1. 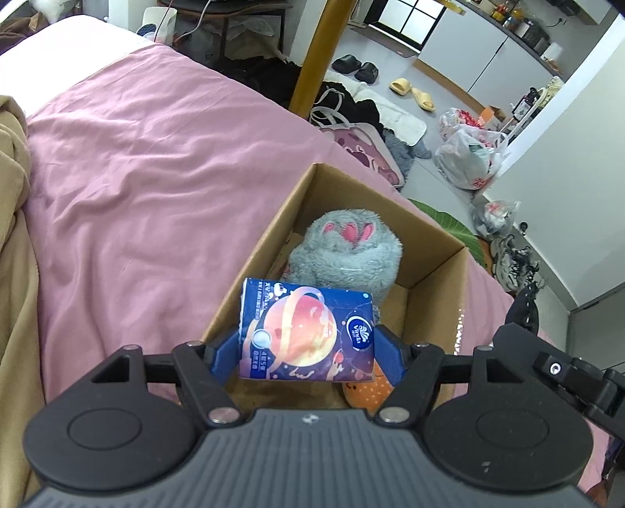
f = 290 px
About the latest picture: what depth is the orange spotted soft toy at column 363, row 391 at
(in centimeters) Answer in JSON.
{"value_cm": 19.8}

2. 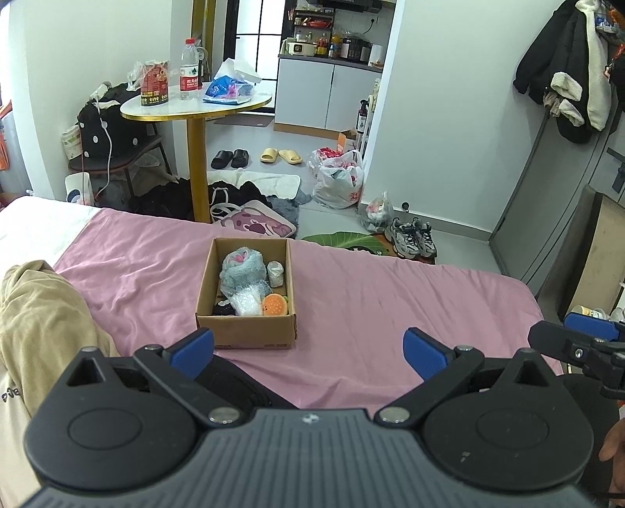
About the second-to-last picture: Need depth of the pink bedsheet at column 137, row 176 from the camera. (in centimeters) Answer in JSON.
{"value_cm": 25.9}

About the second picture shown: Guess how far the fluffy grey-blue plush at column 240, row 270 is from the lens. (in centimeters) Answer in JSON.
{"value_cm": 51.7}

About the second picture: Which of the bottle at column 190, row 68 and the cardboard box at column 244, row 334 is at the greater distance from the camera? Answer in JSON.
{"value": "bottle"}

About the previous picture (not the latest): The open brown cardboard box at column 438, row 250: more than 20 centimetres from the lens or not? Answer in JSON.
{"value": true}

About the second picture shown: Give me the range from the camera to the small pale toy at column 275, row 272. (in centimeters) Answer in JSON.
{"value_cm": 55.8}

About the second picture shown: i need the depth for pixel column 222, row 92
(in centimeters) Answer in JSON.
{"value_cm": 73.7}

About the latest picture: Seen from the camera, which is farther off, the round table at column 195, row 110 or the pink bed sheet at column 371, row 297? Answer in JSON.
{"value": "round table"}

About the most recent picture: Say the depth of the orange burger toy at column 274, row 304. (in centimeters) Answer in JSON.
{"value_cm": 50.1}

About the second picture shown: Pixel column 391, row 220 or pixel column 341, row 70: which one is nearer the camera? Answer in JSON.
{"value": "pixel column 391, row 220"}

